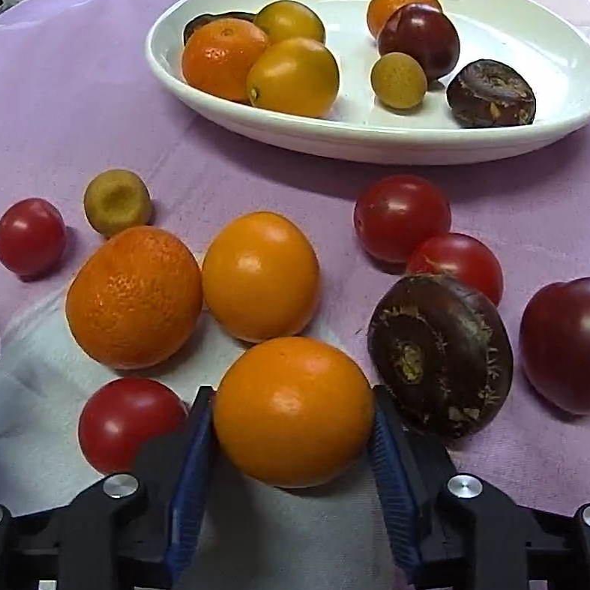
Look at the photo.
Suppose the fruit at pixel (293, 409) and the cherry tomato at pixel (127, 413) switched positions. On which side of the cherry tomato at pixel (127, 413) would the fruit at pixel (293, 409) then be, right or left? left
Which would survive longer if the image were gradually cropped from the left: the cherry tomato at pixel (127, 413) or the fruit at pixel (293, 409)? the fruit
